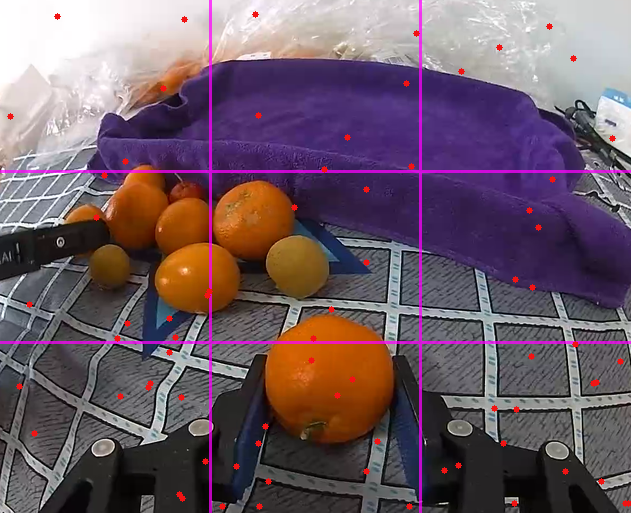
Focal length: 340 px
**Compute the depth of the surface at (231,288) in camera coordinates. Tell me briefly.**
Depth: 14.0 cm.

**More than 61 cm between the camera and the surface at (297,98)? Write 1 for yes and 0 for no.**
0

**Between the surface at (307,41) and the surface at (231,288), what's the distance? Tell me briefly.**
About 36.6 cm, straight-line.

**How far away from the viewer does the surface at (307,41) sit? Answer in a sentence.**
I'd estimate 36.4 cm.

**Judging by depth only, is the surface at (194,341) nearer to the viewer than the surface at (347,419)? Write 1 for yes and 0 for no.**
0

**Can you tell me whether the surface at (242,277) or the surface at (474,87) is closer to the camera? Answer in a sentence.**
The surface at (242,277) sits closer.

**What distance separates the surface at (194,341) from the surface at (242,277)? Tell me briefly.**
approx 4.0 cm

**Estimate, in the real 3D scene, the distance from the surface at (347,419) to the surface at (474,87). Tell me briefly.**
Approximately 30.3 cm.

